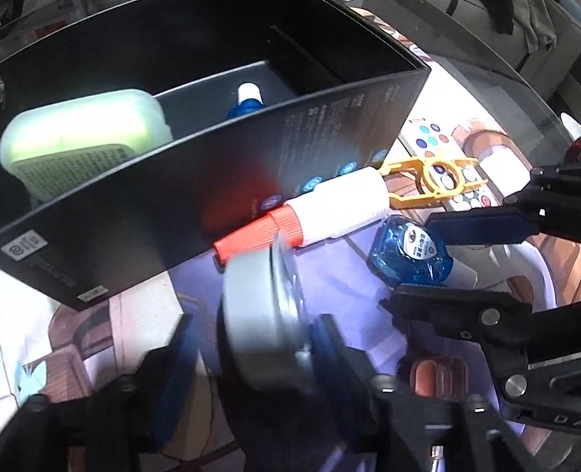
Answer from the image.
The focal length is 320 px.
<question>Depth estimate for the pale green case at pixel (83, 143), please. (in centimetres)</question>
<answer>about 6.7cm</answer>
<question>Depth estimate for the grey USB puck at pixel (264, 309), please. (in centimetres)</question>
<answer>about 10.4cm</answer>
<question>Depth estimate for the black box at pixel (176, 184), please. (in centimetres)</question>
<answer>about 9.0cm</answer>
<question>Depth estimate for the surface at (478, 190), please. (in centimetres)</question>
<answer>about 17.5cm</answer>
